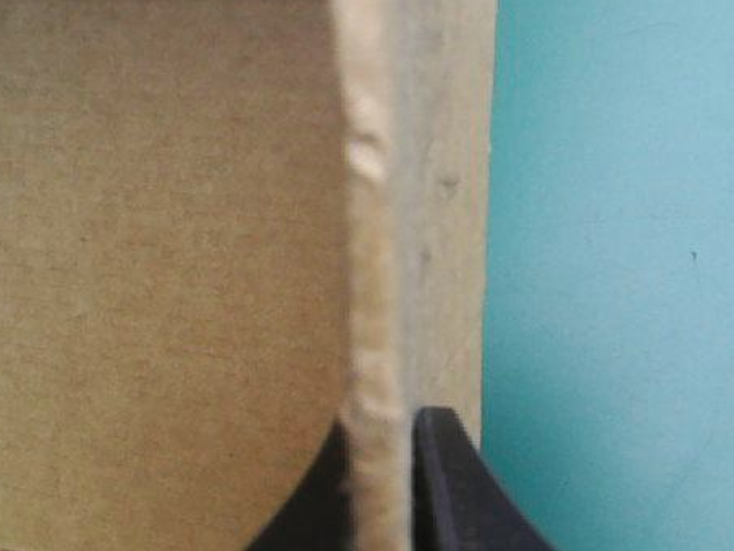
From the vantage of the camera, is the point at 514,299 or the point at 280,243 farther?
the point at 514,299

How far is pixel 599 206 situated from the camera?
0.407 m

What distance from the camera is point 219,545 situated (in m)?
0.188

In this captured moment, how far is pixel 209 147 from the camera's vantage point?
170mm

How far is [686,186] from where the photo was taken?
396mm

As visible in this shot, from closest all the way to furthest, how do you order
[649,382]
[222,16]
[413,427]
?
[413,427] → [222,16] → [649,382]

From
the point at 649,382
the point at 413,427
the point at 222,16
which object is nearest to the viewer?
the point at 413,427

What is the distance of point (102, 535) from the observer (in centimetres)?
18.9

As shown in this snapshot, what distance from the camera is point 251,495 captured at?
18.5 centimetres

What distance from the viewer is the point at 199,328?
178mm

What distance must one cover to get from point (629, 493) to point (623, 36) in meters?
0.236

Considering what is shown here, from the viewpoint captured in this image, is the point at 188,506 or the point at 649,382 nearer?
the point at 188,506

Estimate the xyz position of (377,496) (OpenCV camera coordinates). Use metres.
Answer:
(0.001, 0.026, 0.095)

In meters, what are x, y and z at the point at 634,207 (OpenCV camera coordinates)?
(0.136, -0.034, 0.402)

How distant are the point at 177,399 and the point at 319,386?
0.032m

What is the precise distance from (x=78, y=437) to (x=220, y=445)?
1.28 inches

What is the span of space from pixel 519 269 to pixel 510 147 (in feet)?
0.228

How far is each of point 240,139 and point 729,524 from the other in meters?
0.292

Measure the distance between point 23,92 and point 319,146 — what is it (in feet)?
0.209

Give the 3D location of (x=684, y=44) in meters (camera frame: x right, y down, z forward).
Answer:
(0.166, -0.121, 0.414)

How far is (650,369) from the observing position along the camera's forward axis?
1.239 ft

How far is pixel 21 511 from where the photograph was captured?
19.0 cm

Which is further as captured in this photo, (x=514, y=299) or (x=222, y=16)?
(x=514, y=299)
